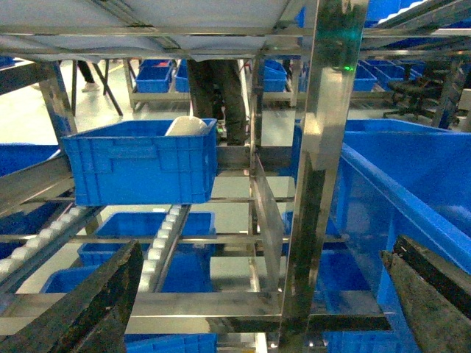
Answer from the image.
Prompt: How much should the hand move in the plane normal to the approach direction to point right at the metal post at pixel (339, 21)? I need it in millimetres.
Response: Move 64 millimetres right and 62 millimetres up.

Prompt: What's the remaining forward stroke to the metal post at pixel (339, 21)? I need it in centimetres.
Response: 17.7 centimetres in the pointing direction.

